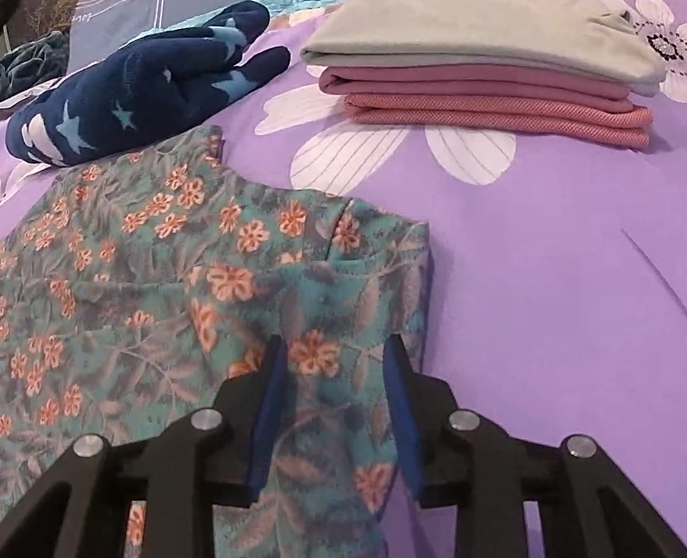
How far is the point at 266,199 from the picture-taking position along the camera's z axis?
0.200 metres

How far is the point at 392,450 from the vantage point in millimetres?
119

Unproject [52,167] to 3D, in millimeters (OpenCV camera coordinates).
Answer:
(-351, -127, 369)

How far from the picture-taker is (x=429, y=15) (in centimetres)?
21.3

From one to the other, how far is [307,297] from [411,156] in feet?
0.318

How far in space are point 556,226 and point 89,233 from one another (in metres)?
0.281

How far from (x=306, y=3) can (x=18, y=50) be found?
921 millimetres

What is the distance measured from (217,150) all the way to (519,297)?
0.196 m

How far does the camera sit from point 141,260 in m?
0.208

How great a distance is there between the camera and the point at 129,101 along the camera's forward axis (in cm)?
24.6

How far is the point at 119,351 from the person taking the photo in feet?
0.584

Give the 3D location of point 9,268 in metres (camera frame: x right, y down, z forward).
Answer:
(-0.278, -0.001, 0.243)

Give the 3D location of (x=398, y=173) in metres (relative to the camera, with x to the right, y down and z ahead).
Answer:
(0.028, -0.053, 0.193)

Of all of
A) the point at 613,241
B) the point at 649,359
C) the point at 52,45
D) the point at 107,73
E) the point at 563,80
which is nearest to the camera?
the point at 649,359

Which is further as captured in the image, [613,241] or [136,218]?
[136,218]

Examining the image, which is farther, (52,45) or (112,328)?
(52,45)

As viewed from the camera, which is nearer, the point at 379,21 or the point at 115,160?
the point at 379,21

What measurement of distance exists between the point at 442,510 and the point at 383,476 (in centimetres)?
2.2

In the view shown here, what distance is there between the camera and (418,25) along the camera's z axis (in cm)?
20.4

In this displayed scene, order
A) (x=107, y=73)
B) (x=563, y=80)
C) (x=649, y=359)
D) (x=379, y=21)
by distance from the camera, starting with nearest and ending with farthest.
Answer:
(x=649, y=359), (x=563, y=80), (x=379, y=21), (x=107, y=73)

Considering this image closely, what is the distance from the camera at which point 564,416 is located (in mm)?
113

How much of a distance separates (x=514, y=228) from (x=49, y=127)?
16.44 inches

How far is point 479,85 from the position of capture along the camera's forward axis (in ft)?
0.640
